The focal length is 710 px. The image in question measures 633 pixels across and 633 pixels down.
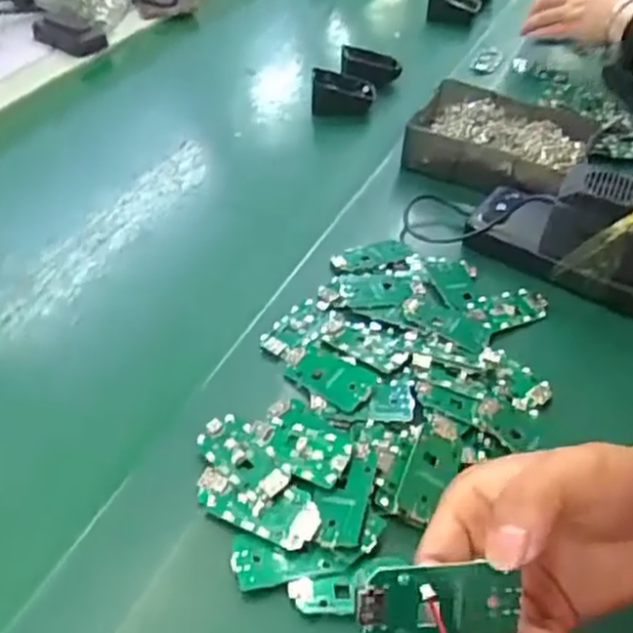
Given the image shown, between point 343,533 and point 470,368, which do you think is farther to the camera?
point 470,368

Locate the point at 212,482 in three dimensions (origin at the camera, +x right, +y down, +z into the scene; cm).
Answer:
(-5.9, 9.4, 40.6)

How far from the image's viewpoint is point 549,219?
542 mm

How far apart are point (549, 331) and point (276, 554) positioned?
27.5cm

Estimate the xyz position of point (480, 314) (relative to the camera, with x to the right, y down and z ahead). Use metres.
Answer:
(0.120, -0.002, 0.527)

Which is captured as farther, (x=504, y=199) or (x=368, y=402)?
(x=504, y=199)

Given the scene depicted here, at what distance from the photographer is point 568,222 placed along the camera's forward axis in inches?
20.91

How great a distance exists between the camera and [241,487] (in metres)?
0.402

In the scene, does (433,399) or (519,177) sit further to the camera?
(519,177)

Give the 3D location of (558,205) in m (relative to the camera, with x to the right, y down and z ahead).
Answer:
(0.179, -0.082, 0.533)

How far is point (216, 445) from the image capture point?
421mm

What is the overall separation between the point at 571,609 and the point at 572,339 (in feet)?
0.843

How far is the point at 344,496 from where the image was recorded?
39.8cm

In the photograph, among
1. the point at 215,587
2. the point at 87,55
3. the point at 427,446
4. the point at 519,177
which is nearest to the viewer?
the point at 215,587

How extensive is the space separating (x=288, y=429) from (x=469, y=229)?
24.7 centimetres

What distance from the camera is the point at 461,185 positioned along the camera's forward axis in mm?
651

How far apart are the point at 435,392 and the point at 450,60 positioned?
72.4cm

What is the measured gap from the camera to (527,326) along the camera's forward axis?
20.89 inches

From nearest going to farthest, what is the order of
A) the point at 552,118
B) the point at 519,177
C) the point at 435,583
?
the point at 435,583, the point at 519,177, the point at 552,118

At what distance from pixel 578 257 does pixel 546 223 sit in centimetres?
3.5

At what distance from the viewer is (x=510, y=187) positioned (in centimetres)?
63.3

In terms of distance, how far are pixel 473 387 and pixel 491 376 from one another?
2.0 cm

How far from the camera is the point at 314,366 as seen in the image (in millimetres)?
472
